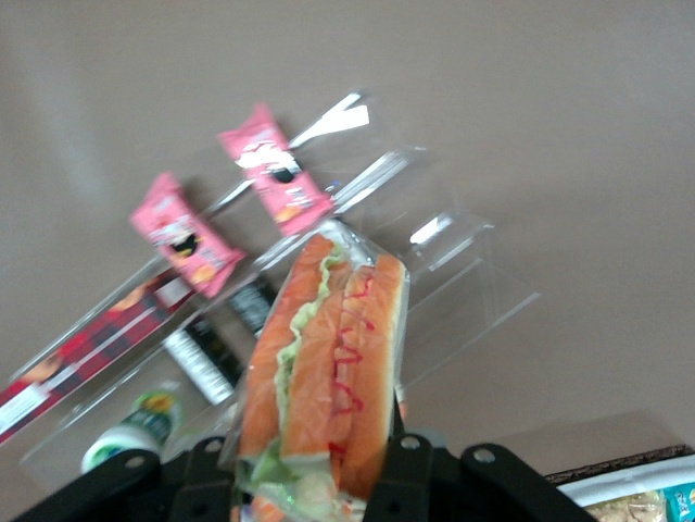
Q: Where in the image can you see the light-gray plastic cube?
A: I don't see any light-gray plastic cube in this image.
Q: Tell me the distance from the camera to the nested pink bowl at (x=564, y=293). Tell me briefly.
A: There isn't a nested pink bowl in this view.
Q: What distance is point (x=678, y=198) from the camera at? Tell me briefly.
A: Point (x=678, y=198) appears at a camera distance of 0.481 metres.
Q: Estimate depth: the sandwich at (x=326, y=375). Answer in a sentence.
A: The camera sees the sandwich at (x=326, y=375) at a depth of 0.131 metres.
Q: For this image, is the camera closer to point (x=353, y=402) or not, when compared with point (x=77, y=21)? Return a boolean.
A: true
